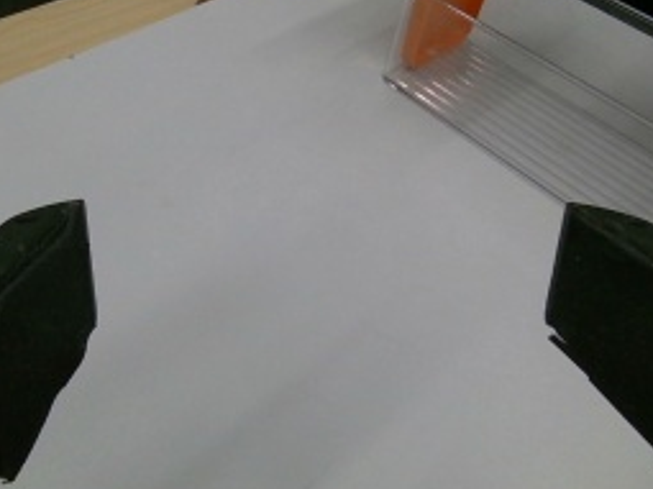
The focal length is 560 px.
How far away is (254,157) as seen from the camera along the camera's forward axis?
33.0cm

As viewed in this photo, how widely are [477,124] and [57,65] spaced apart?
282mm

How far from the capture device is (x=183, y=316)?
0.863 ft

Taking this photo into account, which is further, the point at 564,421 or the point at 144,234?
the point at 144,234

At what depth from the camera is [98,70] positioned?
13.95 inches

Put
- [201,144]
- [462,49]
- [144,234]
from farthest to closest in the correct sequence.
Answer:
[462,49] > [201,144] > [144,234]

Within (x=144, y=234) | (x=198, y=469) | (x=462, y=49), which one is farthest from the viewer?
(x=462, y=49)

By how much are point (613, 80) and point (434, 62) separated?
0.141m

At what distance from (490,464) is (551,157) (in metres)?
0.208

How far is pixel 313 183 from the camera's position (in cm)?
32.6

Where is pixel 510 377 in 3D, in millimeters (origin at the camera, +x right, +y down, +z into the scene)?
(87, 63, 273)

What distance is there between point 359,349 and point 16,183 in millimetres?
205

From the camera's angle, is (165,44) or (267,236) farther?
(165,44)

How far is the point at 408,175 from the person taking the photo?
0.341m

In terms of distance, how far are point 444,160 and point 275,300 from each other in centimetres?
15.0

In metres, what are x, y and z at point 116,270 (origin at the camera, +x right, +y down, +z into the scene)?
(-0.105, 0.013, 0.271)

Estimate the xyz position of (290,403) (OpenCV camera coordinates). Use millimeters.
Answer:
(-16, 70, 247)

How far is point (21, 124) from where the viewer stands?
1.042ft

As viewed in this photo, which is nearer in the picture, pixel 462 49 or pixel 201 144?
pixel 201 144

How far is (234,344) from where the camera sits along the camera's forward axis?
0.849 ft

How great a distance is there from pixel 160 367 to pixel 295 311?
69 millimetres

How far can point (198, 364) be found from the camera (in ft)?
0.822

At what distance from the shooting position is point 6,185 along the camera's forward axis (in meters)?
0.290
